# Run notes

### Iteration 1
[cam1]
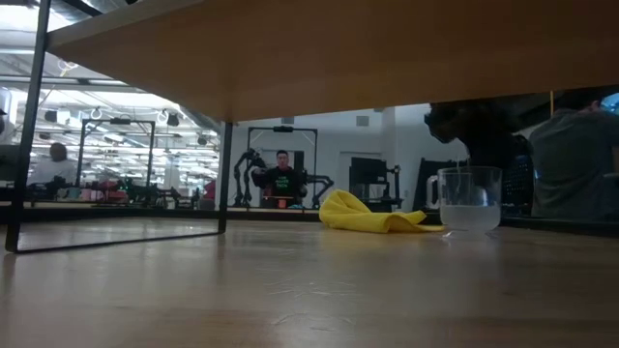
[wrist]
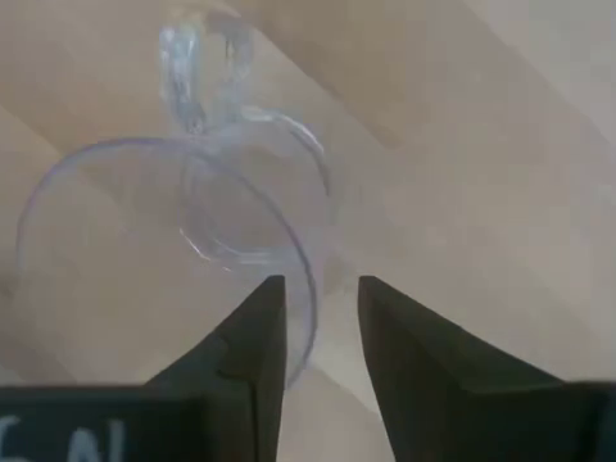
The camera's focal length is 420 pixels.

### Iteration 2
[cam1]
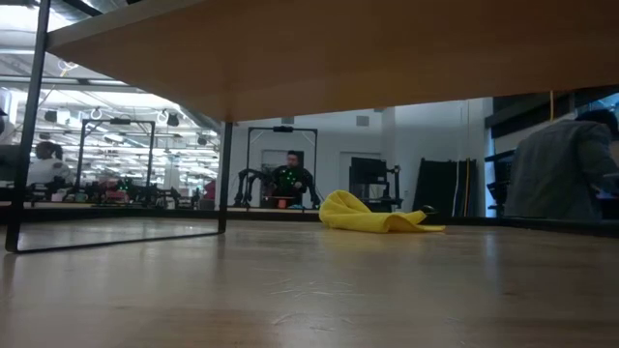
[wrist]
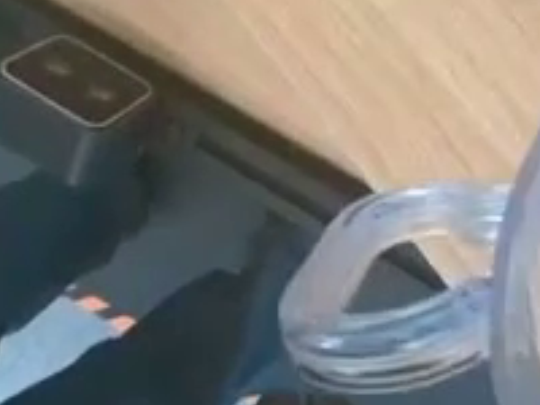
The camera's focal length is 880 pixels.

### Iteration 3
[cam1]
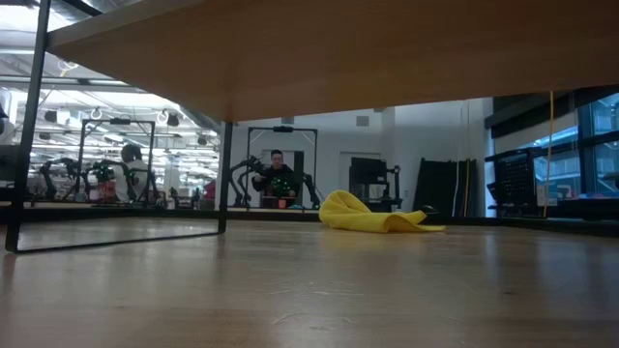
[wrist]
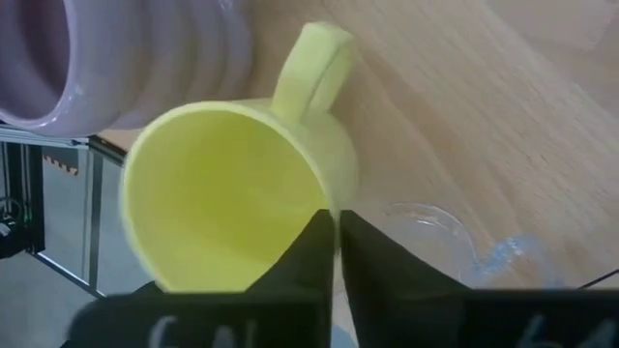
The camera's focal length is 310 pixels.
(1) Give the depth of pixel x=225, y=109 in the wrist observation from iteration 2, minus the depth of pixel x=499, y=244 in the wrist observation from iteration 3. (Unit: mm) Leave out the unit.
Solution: 158
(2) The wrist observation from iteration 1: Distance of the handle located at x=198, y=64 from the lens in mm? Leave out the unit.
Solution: 156
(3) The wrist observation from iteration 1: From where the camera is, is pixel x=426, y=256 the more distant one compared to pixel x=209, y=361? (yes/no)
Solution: Yes
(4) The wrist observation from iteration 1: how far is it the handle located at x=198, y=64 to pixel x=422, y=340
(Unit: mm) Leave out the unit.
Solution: 131
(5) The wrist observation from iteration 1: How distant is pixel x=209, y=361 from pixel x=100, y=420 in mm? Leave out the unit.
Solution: 30
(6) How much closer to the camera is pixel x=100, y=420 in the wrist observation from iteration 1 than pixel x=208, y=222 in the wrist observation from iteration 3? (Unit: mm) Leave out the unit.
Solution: 101
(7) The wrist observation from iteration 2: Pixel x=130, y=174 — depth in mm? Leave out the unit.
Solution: 306
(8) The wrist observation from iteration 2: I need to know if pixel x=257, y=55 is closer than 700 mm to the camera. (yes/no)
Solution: Yes
